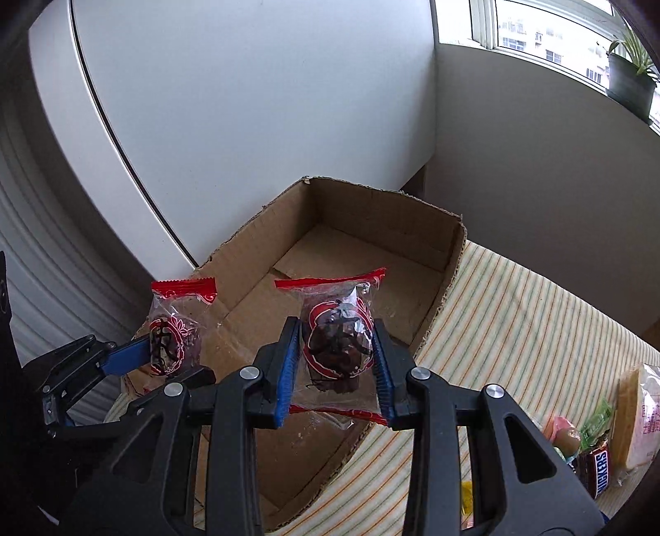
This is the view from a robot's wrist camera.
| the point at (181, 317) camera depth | 12.7 centimetres |
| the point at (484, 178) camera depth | 54.6 centimetres |
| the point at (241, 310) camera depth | 22.8 centimetres |
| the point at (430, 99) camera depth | 47.2 centimetres |
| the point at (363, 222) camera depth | 25.0 centimetres |
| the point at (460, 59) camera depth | 37.4 centimetres |
